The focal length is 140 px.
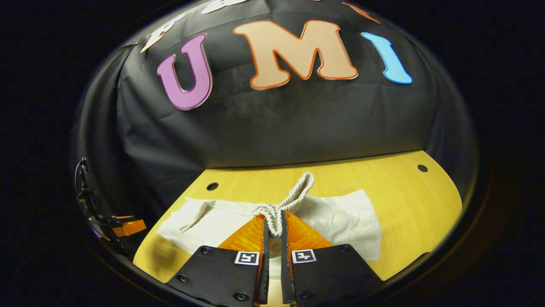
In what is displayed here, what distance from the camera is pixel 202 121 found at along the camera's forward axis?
417 mm

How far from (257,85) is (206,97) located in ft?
0.576

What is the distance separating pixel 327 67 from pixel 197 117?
450 millimetres

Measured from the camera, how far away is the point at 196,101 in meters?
0.371

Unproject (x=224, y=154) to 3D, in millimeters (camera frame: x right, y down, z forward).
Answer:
(-182, -12, 486)

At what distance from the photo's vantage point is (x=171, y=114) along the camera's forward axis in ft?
1.366

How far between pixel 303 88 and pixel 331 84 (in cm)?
8.0

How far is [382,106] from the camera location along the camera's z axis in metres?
0.294

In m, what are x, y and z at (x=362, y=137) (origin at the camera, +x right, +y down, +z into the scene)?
(0.289, -0.071, 0.369)

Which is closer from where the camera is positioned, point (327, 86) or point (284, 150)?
point (327, 86)

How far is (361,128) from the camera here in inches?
13.90

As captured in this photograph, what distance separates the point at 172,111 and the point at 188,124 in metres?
0.110

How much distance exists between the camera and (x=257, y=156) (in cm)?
47.0

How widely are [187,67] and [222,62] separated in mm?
135

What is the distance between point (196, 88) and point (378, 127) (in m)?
0.611

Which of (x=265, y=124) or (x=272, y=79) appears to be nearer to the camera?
(x=272, y=79)

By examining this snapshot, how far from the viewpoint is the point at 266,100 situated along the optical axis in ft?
1.146

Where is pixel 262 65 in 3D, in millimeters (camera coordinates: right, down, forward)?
(-30, -276, 286)

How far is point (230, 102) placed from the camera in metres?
0.363

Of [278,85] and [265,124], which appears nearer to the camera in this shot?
[278,85]

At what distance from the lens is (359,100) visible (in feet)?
0.999
